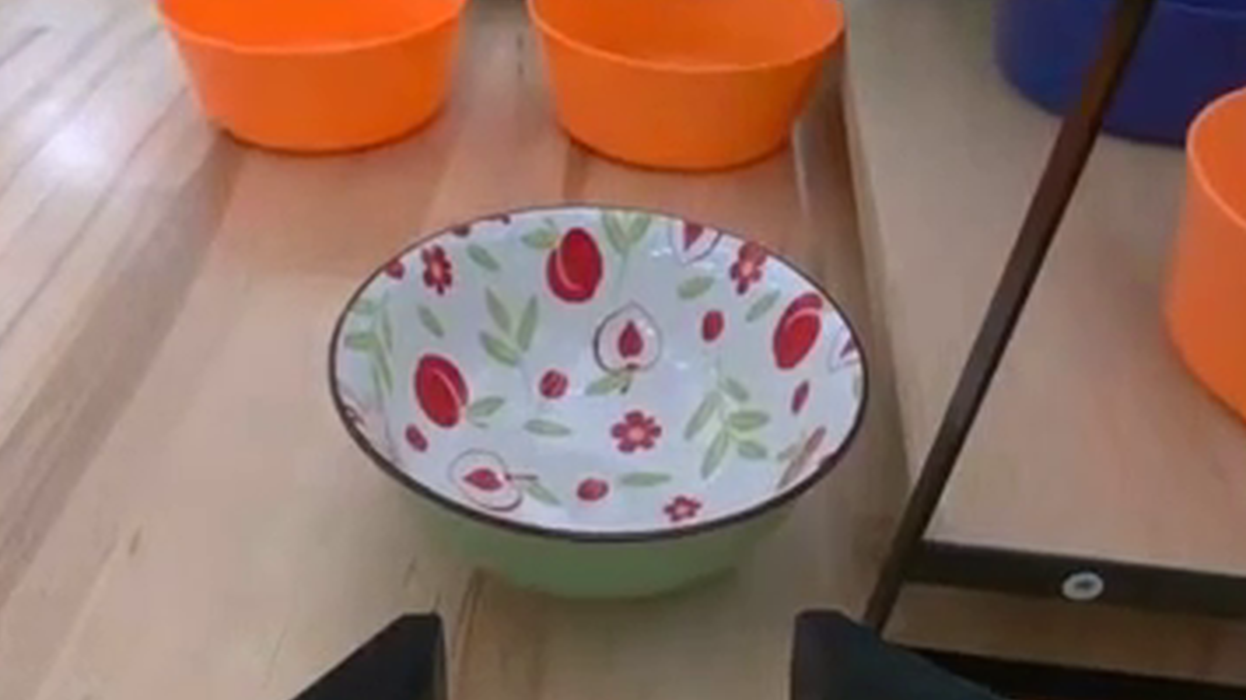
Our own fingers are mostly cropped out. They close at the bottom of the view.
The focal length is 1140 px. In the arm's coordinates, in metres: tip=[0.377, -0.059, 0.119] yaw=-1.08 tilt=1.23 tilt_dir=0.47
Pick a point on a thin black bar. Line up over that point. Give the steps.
Thin black bar: pixel (1002, 292)
Going straight down, the gripper lands: below the image
Error right in the image ≈ 0.071 m
Error up in the image ≈ 0.095 m
Image right, in the arm's axes = (cos(yaw), sin(yaw)) = (cos(-1.08), sin(-1.08)) = (0.471, -0.882)
Image up, in the arm's axes = (-sin(yaw), cos(yaw)) = (0.882, 0.471)
Move = error right × image right + error up × image up = 0.071 × (0.471, -0.882) + 0.095 × (0.882, 0.471) = (0.117, -0.018) m
New position = tip + move = (0.377, -0.059) + (0.117, -0.018) = (0.494, -0.077) m
Length of the move = √(0.117² + (-0.018)²) = 0.118 m
Already lined up (within 0.02 m)? 0.118 ≥ 0.02, so no
